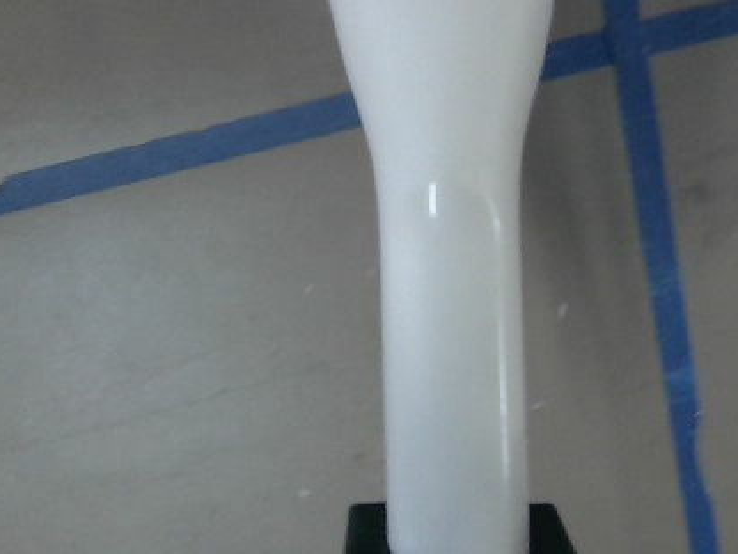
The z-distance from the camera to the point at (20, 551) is 27cm.
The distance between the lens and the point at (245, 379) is 25cm.
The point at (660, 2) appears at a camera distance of 22cm.
